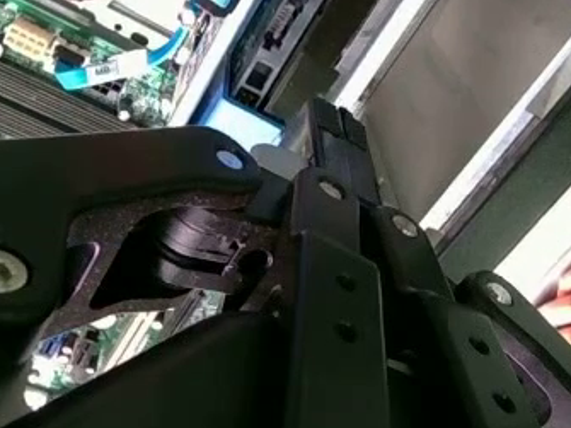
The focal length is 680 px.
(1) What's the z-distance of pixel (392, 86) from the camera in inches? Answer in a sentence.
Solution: As far as I can tell, pixel (392, 86) is 13.3 inches from the camera.
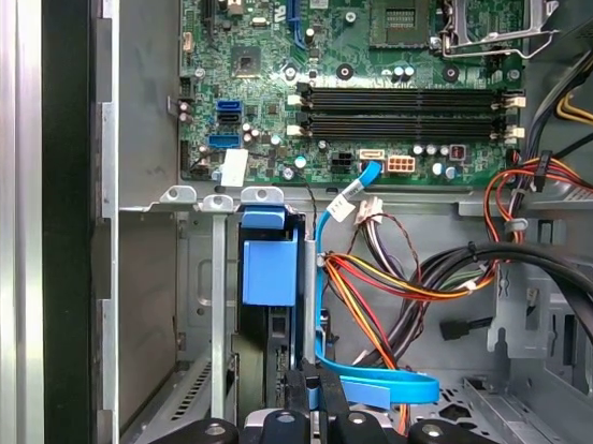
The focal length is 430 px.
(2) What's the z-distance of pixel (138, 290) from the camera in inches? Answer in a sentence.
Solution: As far as I can tell, pixel (138, 290) is 9.5 inches from the camera.
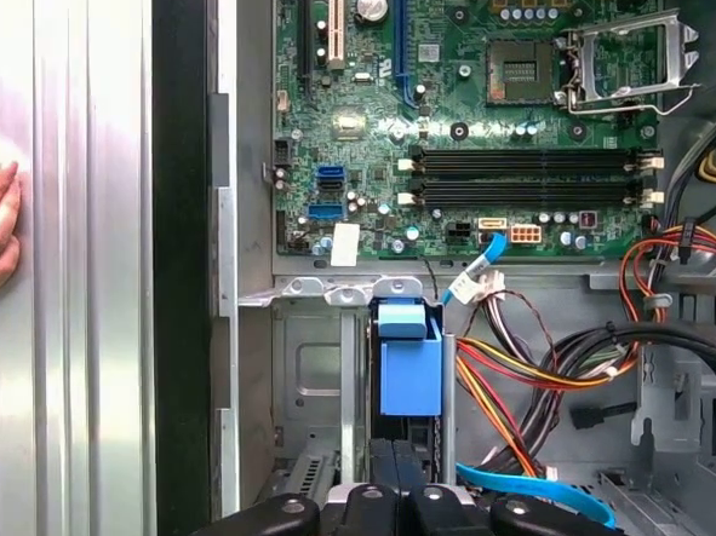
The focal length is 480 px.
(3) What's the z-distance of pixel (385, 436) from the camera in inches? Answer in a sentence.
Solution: As far as I can tell, pixel (385, 436) is 6.6 inches from the camera.
